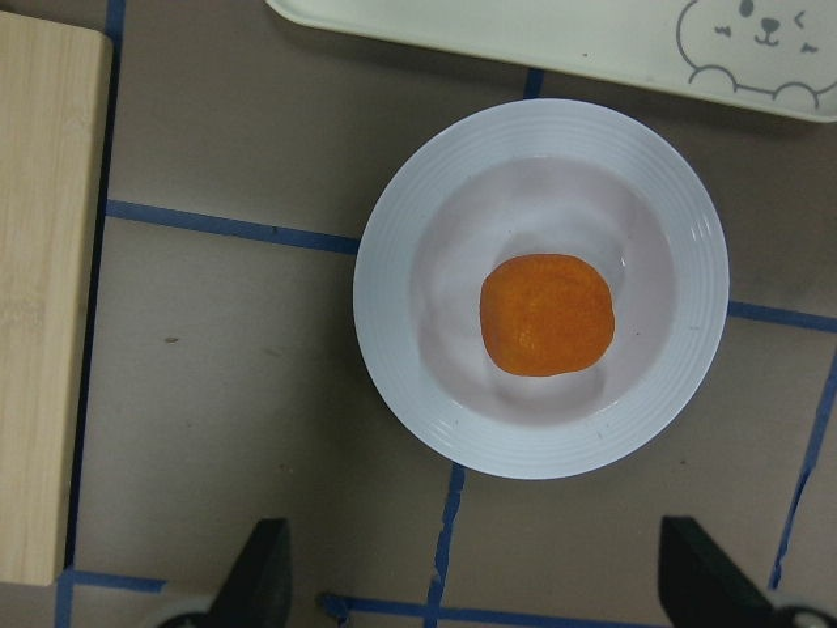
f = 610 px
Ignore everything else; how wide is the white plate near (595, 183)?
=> The white plate near (595, 183): about 8.7 in.
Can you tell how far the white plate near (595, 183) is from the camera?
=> Depth: 14.0 in.
